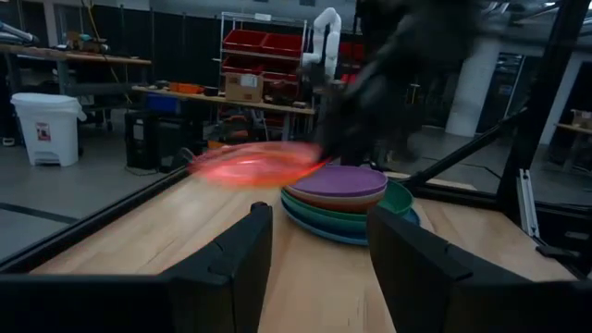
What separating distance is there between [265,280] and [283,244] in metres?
0.355

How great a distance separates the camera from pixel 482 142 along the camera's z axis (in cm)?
62.9

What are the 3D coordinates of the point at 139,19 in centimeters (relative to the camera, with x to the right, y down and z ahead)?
(-191.5, -179.8, 356.9)

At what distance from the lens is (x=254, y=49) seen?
3320 mm

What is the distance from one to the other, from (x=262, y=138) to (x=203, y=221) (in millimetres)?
2446

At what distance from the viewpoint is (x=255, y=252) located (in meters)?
0.076

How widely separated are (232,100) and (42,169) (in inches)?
63.46

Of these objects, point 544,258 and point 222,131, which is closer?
point 544,258

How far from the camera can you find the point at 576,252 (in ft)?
1.946

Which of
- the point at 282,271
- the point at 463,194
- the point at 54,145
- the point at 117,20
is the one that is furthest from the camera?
the point at 117,20

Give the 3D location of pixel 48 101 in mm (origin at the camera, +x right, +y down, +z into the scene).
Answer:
(-1957, -533, 2320)

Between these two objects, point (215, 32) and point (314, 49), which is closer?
point (314, 49)

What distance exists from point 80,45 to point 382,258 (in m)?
4.016

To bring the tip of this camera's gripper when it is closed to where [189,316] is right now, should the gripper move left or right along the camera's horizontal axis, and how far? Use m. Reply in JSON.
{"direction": "left", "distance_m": 0.025}

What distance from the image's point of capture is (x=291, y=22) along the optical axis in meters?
3.726

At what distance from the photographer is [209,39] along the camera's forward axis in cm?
363.2

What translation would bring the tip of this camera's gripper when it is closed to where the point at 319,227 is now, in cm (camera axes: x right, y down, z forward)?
(2.4, 7.3, 36.6)

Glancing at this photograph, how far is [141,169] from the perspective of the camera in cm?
260.6

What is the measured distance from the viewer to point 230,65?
3.416 m

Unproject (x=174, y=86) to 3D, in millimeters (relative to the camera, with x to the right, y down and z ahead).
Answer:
(-1130, -754, 2718)

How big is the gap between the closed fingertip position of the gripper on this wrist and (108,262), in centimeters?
34.2

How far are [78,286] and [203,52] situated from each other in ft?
13.309

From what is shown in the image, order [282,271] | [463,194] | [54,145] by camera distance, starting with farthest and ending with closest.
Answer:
[54,145]
[463,194]
[282,271]

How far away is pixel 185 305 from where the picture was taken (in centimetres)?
3.8

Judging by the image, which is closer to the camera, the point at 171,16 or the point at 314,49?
the point at 314,49

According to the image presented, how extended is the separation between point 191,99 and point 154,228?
2.365 m

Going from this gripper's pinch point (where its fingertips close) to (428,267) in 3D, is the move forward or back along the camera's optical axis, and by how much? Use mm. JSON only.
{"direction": "back", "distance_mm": 43}
